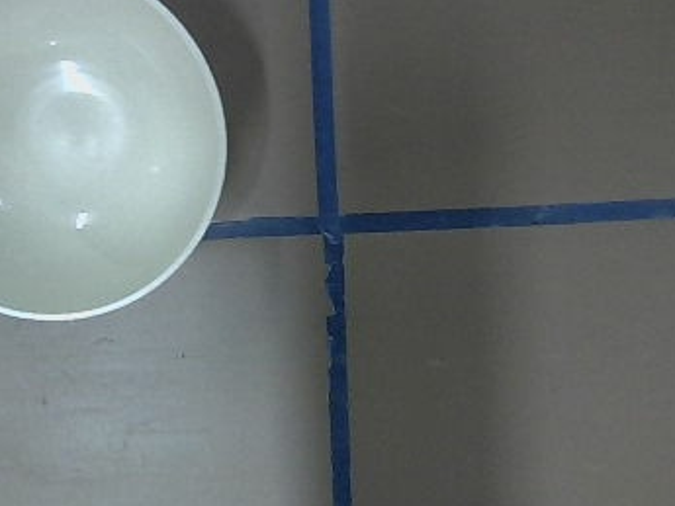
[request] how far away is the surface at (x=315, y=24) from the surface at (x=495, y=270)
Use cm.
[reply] 15.2
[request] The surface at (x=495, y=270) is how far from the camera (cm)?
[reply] 46.7
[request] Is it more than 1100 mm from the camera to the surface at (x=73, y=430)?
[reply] nope
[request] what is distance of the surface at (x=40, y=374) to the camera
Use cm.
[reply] 45.7
